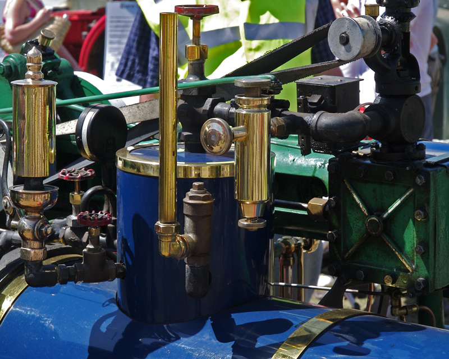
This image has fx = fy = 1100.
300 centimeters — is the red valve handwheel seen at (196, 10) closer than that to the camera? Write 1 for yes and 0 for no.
1
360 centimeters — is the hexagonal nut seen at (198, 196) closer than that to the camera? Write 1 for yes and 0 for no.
1
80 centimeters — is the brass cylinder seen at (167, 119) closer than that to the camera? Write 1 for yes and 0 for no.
0
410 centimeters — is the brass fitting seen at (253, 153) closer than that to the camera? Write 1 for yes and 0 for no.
1
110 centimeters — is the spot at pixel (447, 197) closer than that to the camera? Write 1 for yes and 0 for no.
0
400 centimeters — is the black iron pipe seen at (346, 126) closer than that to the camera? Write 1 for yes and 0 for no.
1
